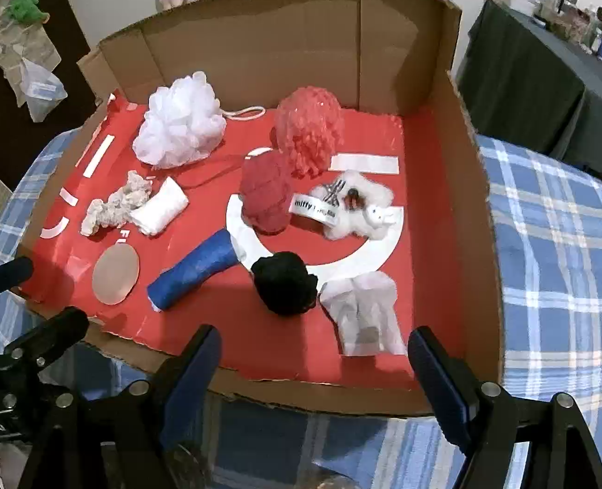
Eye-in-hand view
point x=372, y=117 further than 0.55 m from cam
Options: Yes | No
No

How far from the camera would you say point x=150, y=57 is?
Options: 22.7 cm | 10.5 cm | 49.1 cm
22.7 cm

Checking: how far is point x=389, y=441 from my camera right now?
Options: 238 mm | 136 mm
136 mm

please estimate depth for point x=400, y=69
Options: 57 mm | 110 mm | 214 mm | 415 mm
214 mm

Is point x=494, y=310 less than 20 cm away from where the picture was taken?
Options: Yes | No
Yes

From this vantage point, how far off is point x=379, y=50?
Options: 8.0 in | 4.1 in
8.0 in

